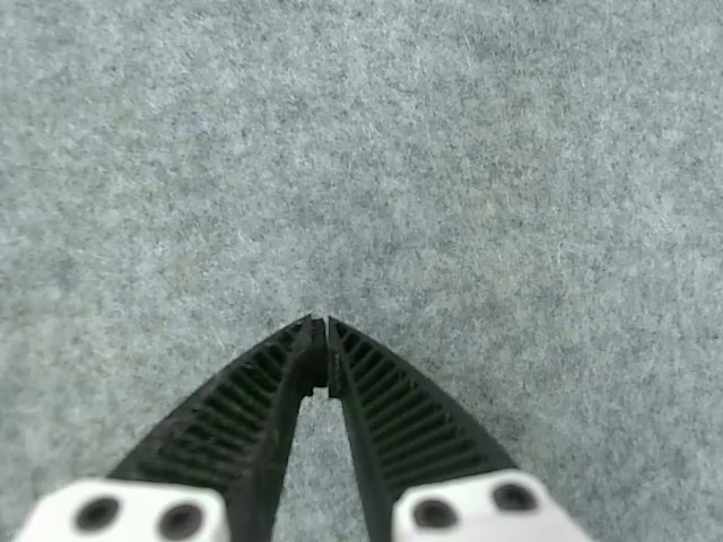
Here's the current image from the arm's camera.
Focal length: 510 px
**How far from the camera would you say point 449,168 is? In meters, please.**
around 0.17 meters

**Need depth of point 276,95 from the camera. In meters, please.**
around 0.16 meters

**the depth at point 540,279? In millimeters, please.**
around 175 millimeters

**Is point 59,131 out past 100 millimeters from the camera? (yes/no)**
yes

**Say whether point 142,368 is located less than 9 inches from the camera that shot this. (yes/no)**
yes

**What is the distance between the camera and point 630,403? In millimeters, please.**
around 178 millimeters

